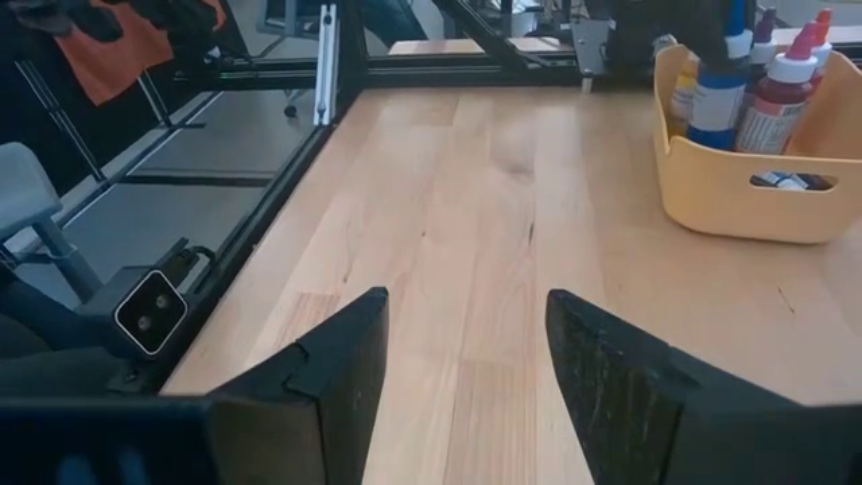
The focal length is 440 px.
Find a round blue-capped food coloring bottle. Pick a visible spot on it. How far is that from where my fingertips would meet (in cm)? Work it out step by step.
Where the fingertips would meet: at (472, 317), depth ≈ 10.9 cm
Round blue-capped food coloring bottle: at (722, 80), depth ≈ 34.0 cm
Ahead = object depth - fingertip depth = 34.0 - 10.9 = 23.1 cm
Right of the fingertips ≈ 21.9 cm
Down from the fingertips ≈ -14.5 cm
Straight-line distance = sqrt(ahead^2 + right^2 + down^2) = sqrt(23.1^2 + 21.9^2 + (-14.5)^2) = 35.0 cm
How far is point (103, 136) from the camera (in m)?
2.108
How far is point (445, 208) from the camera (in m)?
0.387
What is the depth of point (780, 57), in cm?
32.7
